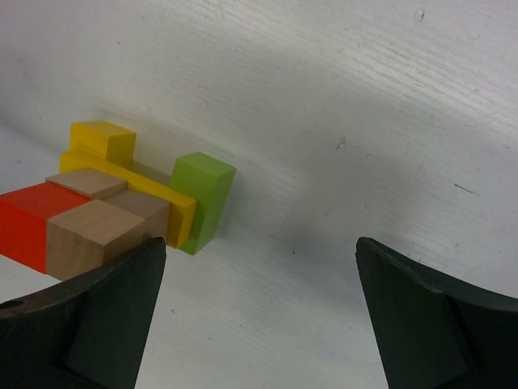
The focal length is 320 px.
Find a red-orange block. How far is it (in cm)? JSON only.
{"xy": [26, 208], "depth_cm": 11.4}
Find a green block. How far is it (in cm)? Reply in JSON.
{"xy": [202, 177], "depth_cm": 16.0}
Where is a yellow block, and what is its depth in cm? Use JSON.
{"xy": [107, 141], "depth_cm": 16.9}
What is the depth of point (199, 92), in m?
0.172
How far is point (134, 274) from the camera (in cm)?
11.2
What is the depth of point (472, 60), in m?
0.137
